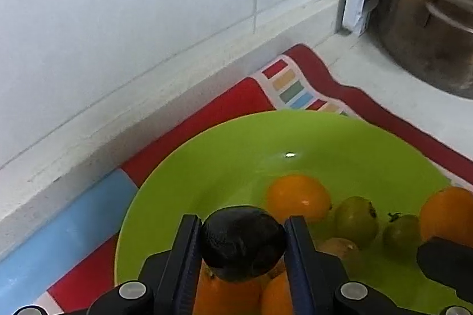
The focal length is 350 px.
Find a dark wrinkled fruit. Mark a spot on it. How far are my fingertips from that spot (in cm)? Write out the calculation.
Where the fingertips would meet: at (242, 227), depth ≈ 13.1 cm
Dark wrinkled fruit: at (241, 244), depth ≈ 10.3 cm
Forward = object depth - fingertip depth = 10.3 - 13.1 = -2.8 cm
Right of the fingertips ≈ 0.0 cm
Down from the fingertips ≈ -0.2 cm
Straight-line distance = sqrt(forward^2 + right^2 + down^2) = sqrt((-2.8)^2 + 0.0^2 + (-0.2)^2) = 2.8 cm
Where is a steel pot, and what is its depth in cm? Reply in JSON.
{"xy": [463, 41], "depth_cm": 26.4}
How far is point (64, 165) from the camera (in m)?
0.193
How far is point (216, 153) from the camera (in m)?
0.235
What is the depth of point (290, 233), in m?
0.105
